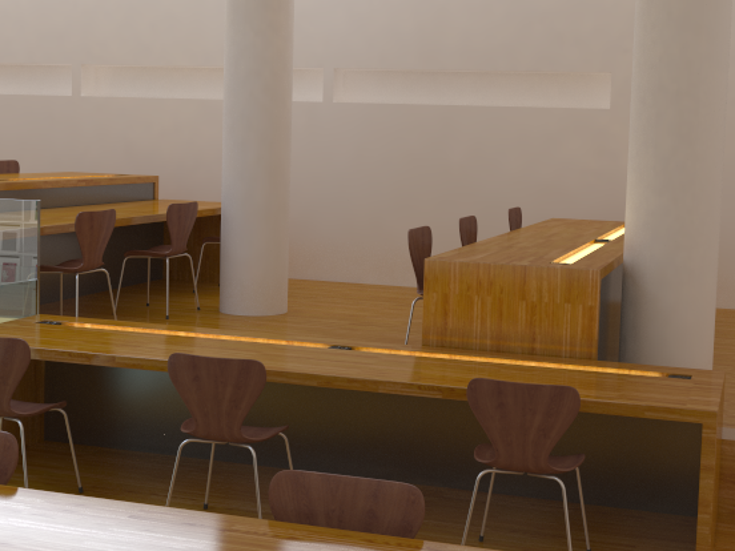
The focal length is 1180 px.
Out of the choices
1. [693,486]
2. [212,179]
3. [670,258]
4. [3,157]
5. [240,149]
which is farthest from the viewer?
[3,157]

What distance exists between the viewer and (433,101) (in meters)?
9.00

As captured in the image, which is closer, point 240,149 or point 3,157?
point 240,149

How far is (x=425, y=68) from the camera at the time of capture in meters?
8.77

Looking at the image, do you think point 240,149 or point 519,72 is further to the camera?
point 519,72

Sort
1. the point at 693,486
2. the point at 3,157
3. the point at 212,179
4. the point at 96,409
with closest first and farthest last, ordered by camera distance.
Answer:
the point at 693,486 < the point at 96,409 < the point at 212,179 < the point at 3,157

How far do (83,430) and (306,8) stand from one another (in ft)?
14.5

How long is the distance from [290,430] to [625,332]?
1583 millimetres

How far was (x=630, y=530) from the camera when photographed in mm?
4610

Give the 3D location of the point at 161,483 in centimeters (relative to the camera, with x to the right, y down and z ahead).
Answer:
(-87, 89, 510)

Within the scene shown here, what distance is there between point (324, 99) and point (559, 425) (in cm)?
551

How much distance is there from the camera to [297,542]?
2.63 m

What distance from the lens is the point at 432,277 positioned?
511cm

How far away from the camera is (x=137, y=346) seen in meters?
4.94

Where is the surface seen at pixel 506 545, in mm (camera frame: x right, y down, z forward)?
(520, 1005, 4419)

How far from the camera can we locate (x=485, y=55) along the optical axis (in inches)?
339

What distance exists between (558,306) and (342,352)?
0.92 meters

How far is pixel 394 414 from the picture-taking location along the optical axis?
5.17 meters

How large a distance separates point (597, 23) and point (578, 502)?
442 centimetres

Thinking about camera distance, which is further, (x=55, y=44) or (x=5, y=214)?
(x=55, y=44)

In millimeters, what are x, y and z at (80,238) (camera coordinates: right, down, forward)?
(-1493, -193, 6227)

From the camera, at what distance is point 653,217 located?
520 centimetres

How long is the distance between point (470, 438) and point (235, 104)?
305 centimetres
